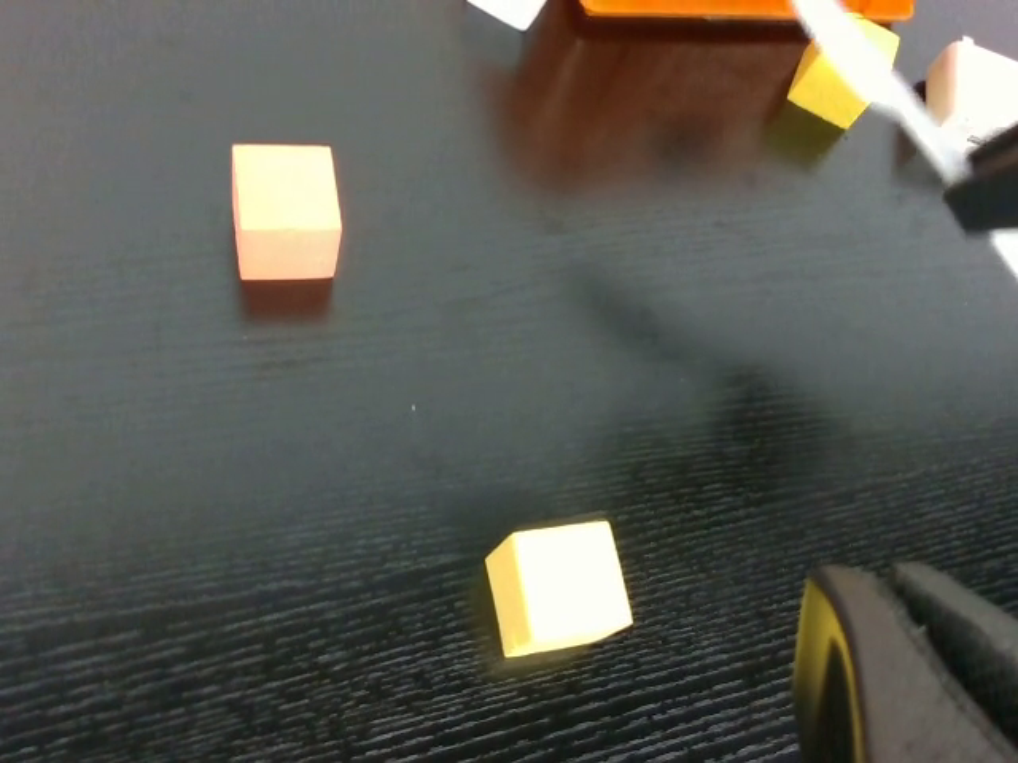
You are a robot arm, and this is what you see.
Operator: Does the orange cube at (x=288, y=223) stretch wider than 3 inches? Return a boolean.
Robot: False
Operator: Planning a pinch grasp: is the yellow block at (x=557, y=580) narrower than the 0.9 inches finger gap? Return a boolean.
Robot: False
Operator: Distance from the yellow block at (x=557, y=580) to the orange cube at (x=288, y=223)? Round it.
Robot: Approximately 6 inches.
